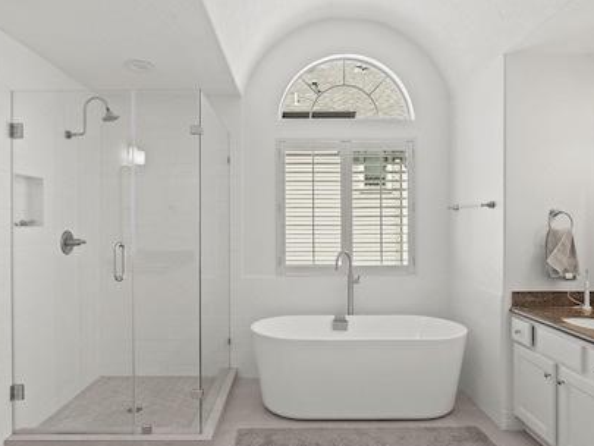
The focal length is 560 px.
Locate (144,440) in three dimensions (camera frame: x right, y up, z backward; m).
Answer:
(-0.89, -1.26, -3.21)

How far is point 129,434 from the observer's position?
327 cm

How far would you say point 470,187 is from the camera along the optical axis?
4.33 meters

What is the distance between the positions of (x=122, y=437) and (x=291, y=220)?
225cm

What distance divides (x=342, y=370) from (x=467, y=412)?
39.2 inches

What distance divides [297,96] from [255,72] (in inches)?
16.1

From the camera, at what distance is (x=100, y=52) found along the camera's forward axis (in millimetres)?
3402

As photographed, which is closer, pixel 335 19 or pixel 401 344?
pixel 401 344

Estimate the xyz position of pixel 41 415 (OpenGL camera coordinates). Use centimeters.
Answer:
(-155, -117, -334)

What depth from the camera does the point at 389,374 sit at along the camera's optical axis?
372 centimetres

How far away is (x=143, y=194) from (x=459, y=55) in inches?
102

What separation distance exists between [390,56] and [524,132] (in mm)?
1604

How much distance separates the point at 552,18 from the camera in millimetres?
3054

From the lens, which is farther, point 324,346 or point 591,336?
point 324,346

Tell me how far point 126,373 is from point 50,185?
4.03 ft

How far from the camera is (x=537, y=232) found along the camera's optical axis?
3.69m

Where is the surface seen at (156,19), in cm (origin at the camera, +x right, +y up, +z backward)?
(-74, 107, -289)

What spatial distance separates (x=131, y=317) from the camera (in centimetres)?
334

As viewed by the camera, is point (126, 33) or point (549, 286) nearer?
point (126, 33)

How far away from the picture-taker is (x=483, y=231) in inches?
159

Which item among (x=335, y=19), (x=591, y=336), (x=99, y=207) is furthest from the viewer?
(x=335, y=19)

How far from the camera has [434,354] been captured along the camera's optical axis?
3725 mm

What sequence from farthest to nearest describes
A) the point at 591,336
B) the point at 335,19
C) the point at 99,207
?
1. the point at 335,19
2. the point at 99,207
3. the point at 591,336
